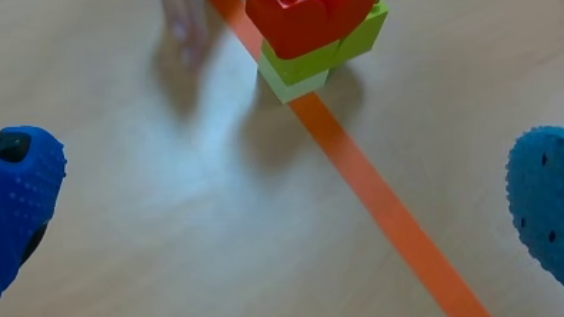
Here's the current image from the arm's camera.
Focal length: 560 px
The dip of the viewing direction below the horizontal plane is 63 degrees.
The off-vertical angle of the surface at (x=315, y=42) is 0 degrees.
